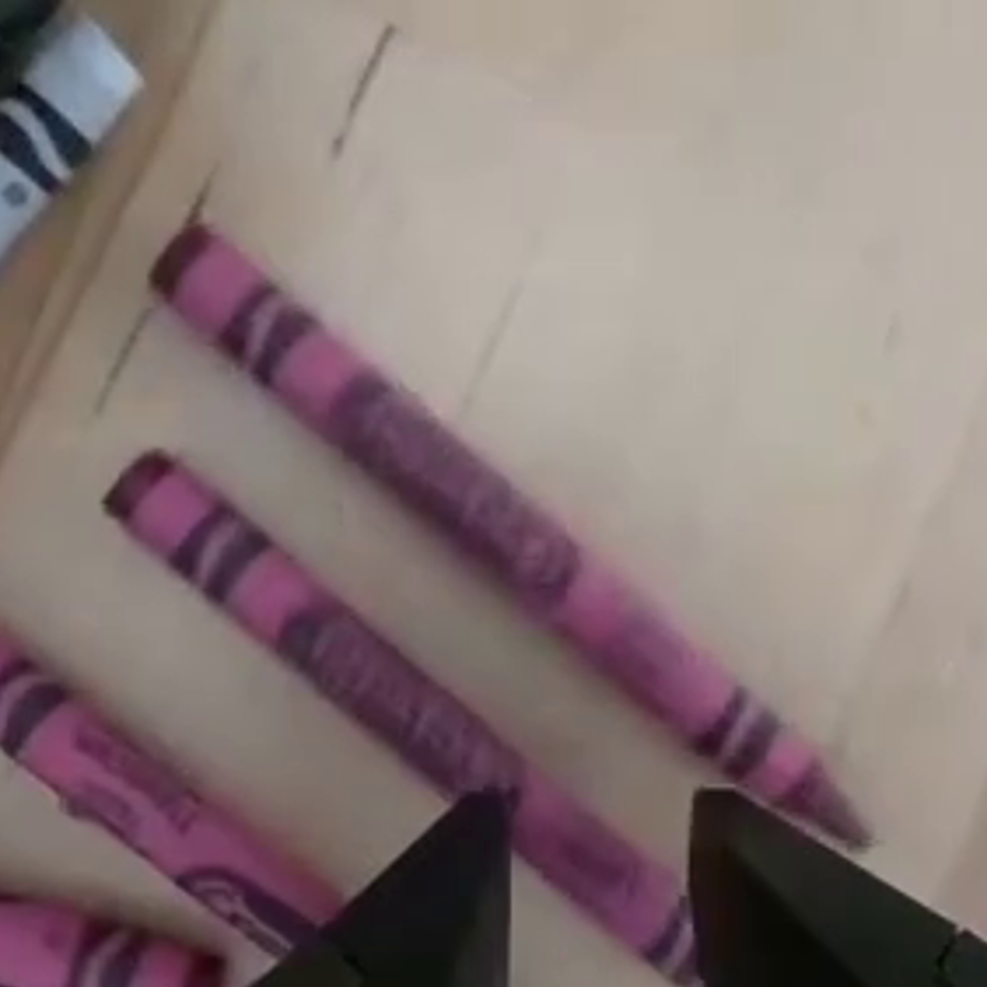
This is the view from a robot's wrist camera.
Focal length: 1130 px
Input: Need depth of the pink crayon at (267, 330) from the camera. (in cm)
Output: Approx. 11.4 cm
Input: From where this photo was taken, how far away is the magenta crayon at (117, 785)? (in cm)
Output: Approx. 11.0 cm
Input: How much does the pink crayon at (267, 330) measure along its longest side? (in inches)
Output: Approx. 3.8 in
